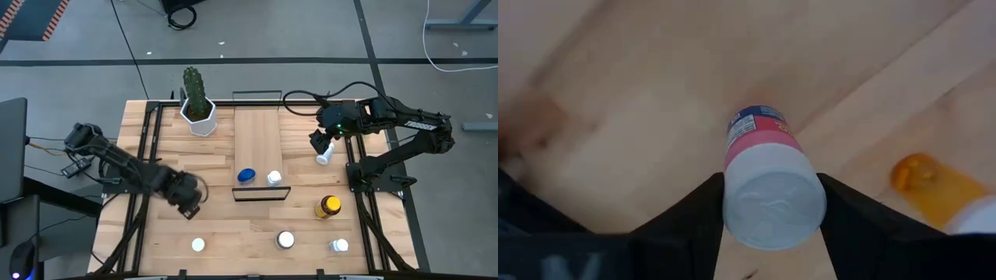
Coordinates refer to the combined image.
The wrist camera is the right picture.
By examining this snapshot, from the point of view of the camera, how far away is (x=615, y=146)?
177mm

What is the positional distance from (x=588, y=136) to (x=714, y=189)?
13.3 cm

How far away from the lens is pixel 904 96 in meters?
0.181

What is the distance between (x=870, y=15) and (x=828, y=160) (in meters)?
0.104

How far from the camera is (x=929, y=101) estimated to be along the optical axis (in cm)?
18.5

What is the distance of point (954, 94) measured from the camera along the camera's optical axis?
18.4cm

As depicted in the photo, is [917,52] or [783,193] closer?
[783,193]

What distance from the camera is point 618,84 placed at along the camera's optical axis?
0.524 ft

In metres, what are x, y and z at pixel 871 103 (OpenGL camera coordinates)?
(0.089, 0.028, -0.181)

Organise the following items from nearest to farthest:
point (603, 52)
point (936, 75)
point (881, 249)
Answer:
1. point (881, 249)
2. point (603, 52)
3. point (936, 75)

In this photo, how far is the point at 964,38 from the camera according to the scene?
0.550 ft

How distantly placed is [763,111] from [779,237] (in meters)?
0.072

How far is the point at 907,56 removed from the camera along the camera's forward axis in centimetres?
16.9

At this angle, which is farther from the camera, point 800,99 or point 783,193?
point 800,99

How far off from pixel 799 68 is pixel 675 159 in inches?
4.29

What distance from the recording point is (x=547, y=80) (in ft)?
0.507

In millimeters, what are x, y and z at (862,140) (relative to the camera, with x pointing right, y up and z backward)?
(88, 1, -193)
